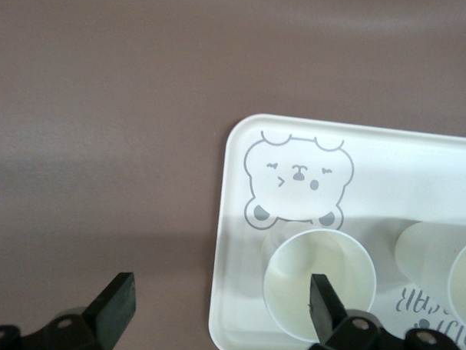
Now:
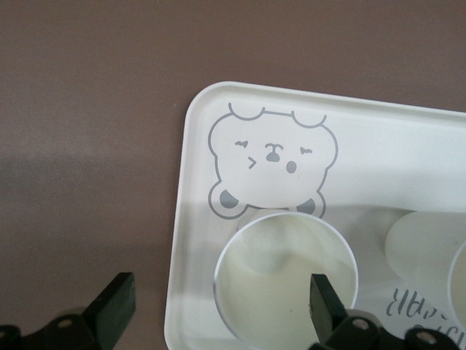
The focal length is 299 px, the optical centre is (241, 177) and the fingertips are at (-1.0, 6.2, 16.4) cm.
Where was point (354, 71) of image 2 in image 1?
[367, 102]
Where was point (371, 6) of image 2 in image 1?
[382, 46]
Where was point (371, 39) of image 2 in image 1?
[382, 75]
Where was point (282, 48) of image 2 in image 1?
[306, 83]
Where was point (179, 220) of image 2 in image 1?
[221, 231]
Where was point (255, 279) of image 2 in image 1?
[283, 280]
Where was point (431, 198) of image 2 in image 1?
[435, 210]
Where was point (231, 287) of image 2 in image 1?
[264, 286]
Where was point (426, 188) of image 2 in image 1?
[430, 202]
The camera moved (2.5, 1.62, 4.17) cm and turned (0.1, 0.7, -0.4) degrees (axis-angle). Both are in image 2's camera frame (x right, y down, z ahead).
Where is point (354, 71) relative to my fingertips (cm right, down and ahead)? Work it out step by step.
In image 1: (367, 102)
Lens distortion: small
Corrected for the turn = (367, 102) rotated by (-0.1, -0.7, 0.4) degrees = (363, 104)
Shift in y = 104 - 71 = 33 px
Pixels from centre = 104 - 177 = -73 px
Depth = (focal length * move down - pixels from centre * move ahead) / shift = (299 * 1.62 - (-73) * 4.17) / 33 = (484.38 - (-304.41)) / 33 = 788.79 / 33 = 23.9 cm
Right of the camera = (x - centre x) * depth / focal length = (354 - 241) * 23.9 / 299 = 9.0 cm
Down from the camera = (y - centre y) * depth / focal length = (71 - 177) * 23.9 / 299 = -8.5 cm
From the fingertips = (right, down, depth) - fingertips = (9.0, -8.5, 23.9) - (-1.0, 6.2, 16.4) = (10.0, -14.7, 7.5) cm
If I closed now, would that point be between the fingertips? no
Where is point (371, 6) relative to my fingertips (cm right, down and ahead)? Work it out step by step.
In image 1: (382, 46)
Lens distortion: small
Corrected for the turn = (382, 46) rotated by (-0.1, -0.7, 0.4) degrees = (378, 48)
Shift in y = 48 - 6 = 42 px
Pixels from centre = 48 - 177 = -129 px
Depth = (focal length * move down - pixels from centre * move ahead) / shift = (299 * 1.62 - (-129) * 4.17) / 42 = (484.38 - (-537.93)) / 42 = 1022.31 / 42 = 24.3 cm
Right of the camera ≈ 10.8 cm
Down from the camera ≈ -14.0 cm
From the fingertips = (right, down, depth) - fingertips = (10.8, -14.0, 24.3) - (-1.0, 6.2, 16.4) = (11.8, -20.2, 7.9) cm
If I closed now, would that point be between the fingertips? no
